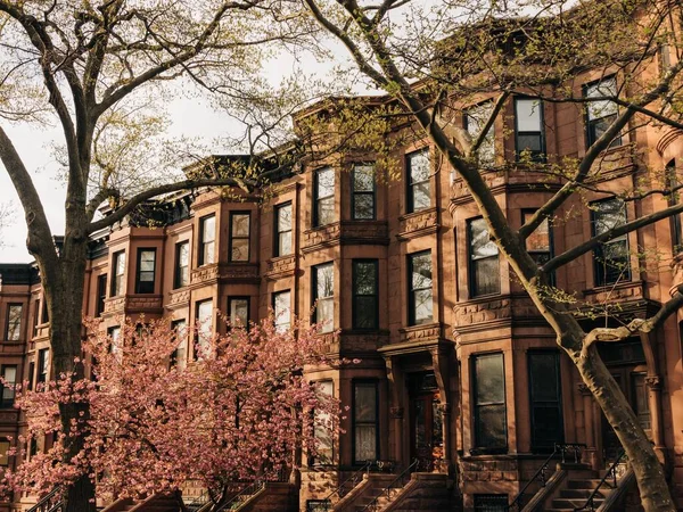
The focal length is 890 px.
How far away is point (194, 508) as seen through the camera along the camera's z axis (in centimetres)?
2972

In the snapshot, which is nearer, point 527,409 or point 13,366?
point 527,409

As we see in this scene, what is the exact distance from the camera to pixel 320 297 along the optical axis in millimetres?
27812

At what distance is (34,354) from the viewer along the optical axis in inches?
1799

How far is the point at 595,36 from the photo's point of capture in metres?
14.7

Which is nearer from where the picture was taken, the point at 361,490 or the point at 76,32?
the point at 76,32

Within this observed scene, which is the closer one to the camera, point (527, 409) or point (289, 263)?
point (527, 409)

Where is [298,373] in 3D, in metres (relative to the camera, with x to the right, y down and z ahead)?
(-1.36, 3.75, 28.45)

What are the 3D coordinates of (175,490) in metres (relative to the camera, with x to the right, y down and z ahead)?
(-4.01, 5.69, 21.64)

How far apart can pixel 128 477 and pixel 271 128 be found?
28.4 feet

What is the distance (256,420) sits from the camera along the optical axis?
73.9 feet

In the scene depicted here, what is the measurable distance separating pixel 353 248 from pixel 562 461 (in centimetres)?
936

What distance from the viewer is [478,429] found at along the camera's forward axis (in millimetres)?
22422

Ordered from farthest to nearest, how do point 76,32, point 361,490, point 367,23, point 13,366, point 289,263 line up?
point 13,366, point 289,263, point 361,490, point 76,32, point 367,23

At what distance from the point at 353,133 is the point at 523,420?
8.18 metres

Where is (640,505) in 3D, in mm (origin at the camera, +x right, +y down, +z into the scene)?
(6356, 5315, 19031)

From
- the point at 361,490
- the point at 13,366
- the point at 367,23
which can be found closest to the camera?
the point at 367,23

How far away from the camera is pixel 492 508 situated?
21.5 meters

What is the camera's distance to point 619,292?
2095cm

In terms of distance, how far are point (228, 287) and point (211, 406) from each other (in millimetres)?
10058

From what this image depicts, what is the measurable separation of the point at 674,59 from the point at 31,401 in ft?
53.9

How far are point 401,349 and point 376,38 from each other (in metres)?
12.2

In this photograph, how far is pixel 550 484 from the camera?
64.8 feet
